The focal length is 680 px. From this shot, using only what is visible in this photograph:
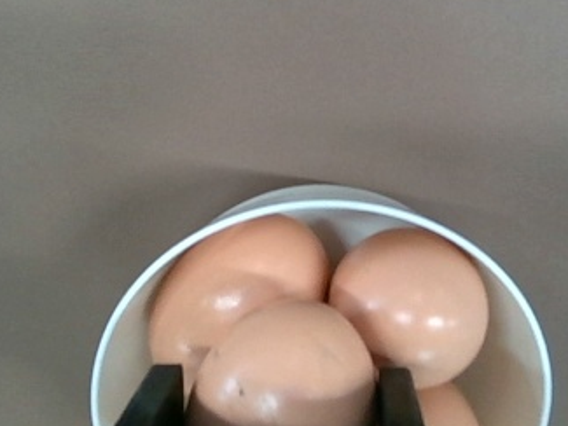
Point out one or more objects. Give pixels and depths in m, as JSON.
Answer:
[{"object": "top egg", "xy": [287, 411], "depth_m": 0.139}]

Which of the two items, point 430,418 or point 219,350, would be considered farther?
point 430,418

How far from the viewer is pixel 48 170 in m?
0.207

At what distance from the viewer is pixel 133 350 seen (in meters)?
0.188

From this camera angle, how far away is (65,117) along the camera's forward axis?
0.201 metres

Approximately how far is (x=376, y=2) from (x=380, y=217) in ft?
0.199

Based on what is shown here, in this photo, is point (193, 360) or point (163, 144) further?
point (163, 144)

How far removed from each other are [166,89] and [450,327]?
0.338 ft

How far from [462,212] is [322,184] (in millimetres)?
44

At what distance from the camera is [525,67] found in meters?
0.191

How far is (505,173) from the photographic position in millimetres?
203

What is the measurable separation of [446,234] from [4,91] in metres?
0.132

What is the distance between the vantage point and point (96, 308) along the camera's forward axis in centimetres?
22.4

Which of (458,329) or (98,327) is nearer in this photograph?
(458,329)

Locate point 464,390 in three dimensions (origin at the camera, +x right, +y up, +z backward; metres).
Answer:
(0.052, -0.051, -0.198)

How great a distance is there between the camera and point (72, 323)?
0.226m

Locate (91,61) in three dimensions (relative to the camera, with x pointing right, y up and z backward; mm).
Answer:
(-55, 43, -194)

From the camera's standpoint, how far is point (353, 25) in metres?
0.188
